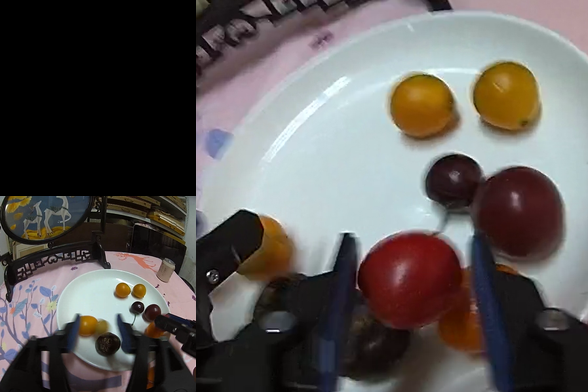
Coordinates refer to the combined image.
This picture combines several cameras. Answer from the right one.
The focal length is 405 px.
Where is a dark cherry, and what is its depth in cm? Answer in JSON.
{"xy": [453, 177], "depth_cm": 18.7}
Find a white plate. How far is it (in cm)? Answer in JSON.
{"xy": [318, 134], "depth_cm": 28.1}
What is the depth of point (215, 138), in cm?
34.6
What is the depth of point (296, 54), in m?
0.39
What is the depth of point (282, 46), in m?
0.41
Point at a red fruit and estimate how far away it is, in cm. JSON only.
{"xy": [408, 287], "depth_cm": 11.5}
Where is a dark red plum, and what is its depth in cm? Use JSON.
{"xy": [520, 210], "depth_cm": 15.2}
